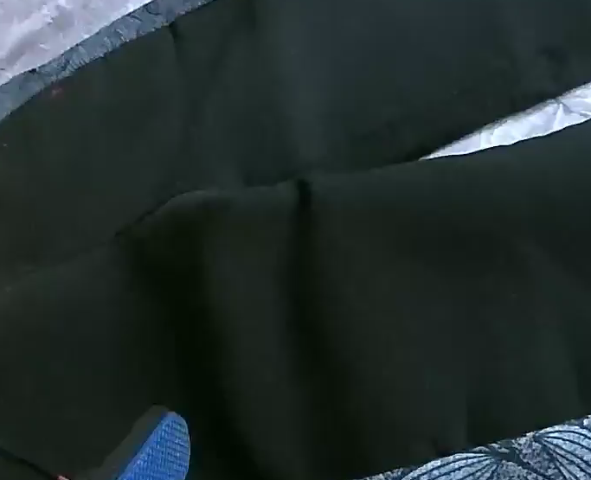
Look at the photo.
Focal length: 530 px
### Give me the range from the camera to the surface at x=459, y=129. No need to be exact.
238 mm

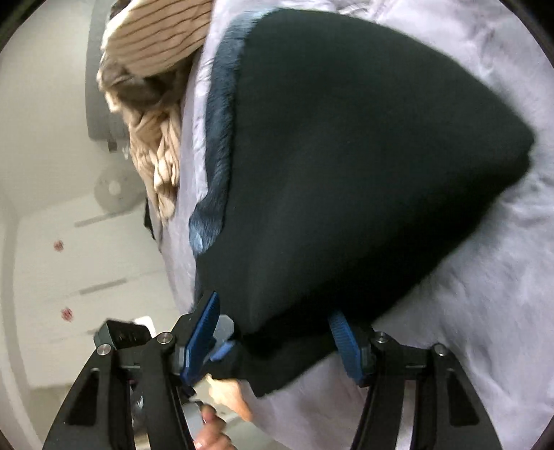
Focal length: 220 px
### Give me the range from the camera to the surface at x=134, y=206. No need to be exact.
1867 mm

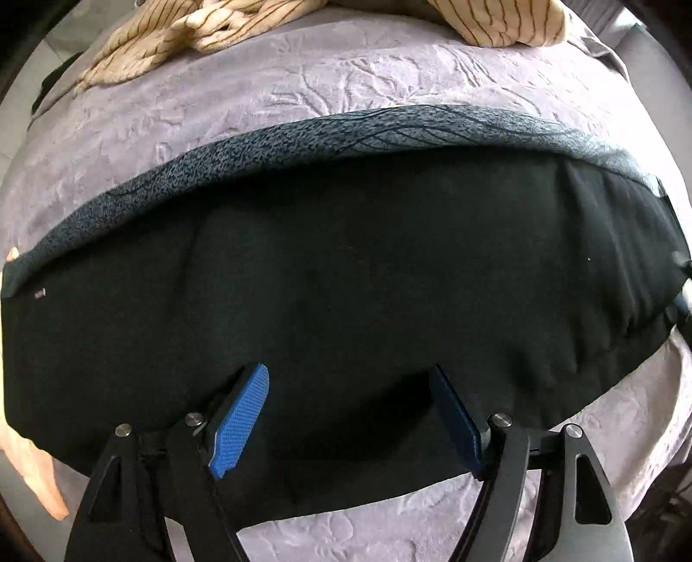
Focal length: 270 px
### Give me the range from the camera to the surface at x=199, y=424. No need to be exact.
71 mm

